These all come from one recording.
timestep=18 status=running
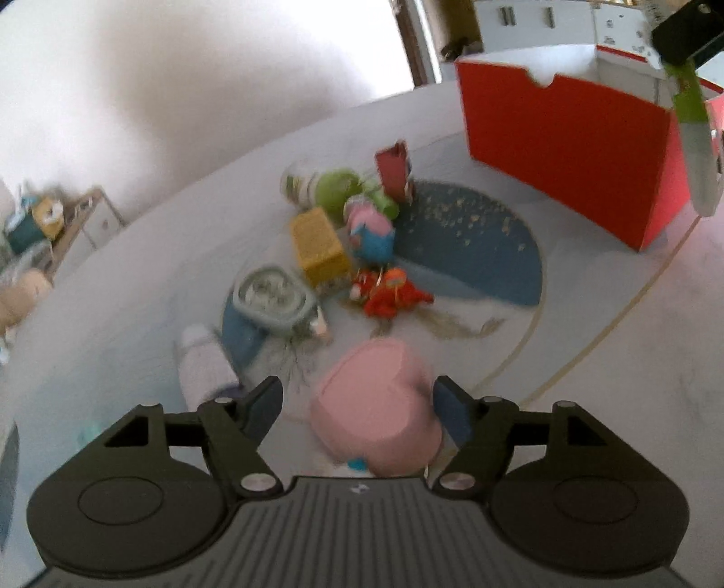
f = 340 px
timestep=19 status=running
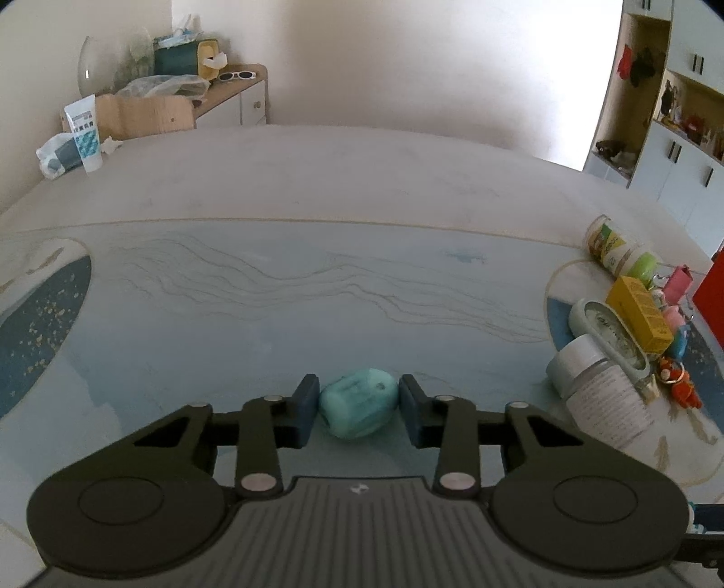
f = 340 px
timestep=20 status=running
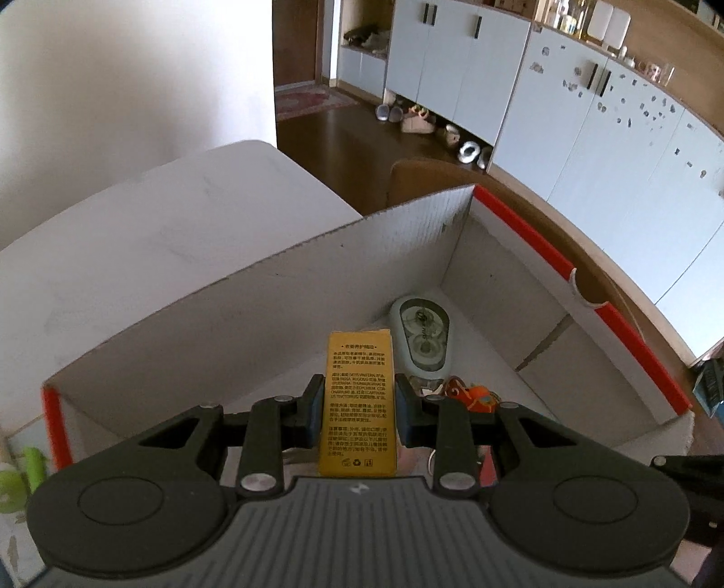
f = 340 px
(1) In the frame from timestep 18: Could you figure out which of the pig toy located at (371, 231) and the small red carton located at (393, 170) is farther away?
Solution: The small red carton is further.
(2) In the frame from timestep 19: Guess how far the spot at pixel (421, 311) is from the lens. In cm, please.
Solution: I'd say 22 cm.
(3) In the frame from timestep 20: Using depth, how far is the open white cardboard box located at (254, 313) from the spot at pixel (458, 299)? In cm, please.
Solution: Looks like 17 cm.
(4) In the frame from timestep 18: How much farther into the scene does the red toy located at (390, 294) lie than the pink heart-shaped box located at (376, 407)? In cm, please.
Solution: 7 cm more distance.
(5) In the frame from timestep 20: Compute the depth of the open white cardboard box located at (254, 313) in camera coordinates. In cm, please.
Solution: It's about 17 cm away.
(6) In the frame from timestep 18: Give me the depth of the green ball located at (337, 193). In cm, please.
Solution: That's 27 cm.
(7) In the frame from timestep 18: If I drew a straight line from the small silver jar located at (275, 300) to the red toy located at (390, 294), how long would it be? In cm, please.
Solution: ~8 cm
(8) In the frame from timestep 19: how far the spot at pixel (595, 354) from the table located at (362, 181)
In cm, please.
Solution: That's roughly 28 cm.
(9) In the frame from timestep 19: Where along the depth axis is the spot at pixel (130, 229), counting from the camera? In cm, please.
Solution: The spot at pixel (130, 229) sits about 26 cm away.
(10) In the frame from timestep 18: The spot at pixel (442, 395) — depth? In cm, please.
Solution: Maybe 12 cm.
